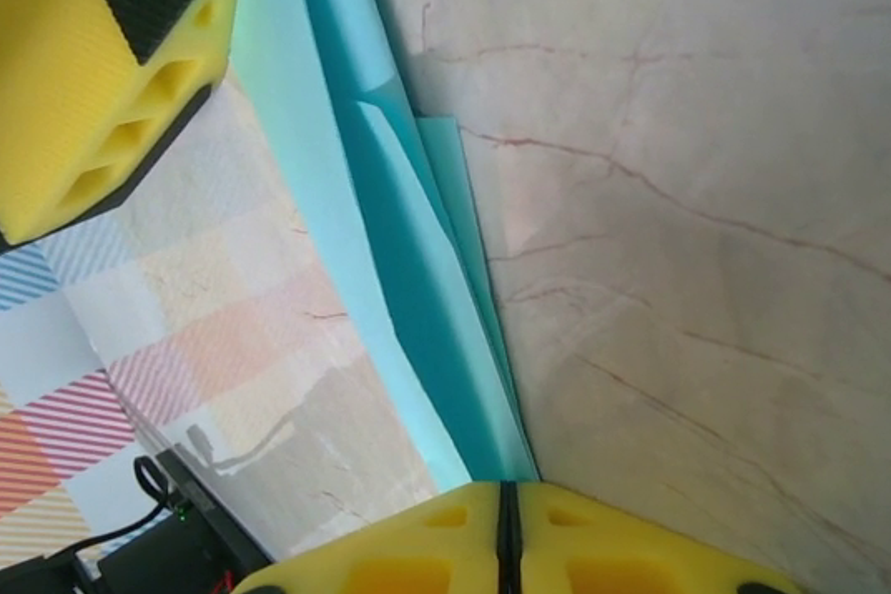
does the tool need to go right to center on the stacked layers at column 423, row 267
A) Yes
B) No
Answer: B) No
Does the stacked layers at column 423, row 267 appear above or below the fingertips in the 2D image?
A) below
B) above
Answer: B) above
